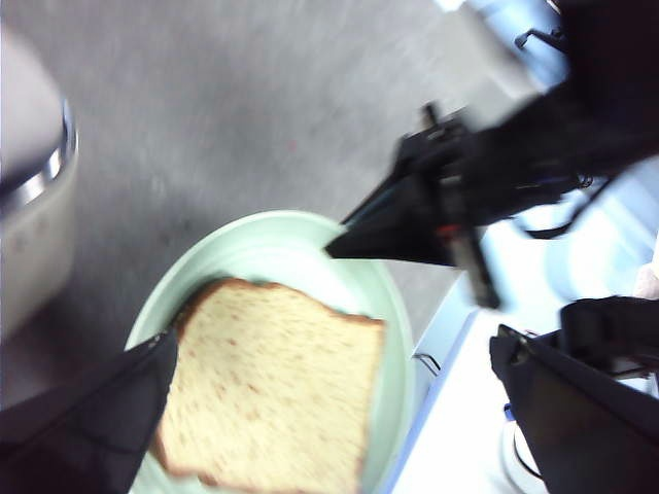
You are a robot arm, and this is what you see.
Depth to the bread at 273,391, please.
25.8 centimeters

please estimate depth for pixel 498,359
13.3 centimeters

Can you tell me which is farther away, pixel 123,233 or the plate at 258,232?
pixel 123,233

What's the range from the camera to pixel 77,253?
38.3 centimeters

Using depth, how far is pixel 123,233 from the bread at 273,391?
23.1 centimeters

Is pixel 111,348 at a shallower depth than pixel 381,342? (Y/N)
N

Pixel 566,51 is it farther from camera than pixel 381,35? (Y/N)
N

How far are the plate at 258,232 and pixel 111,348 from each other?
18.2 centimeters

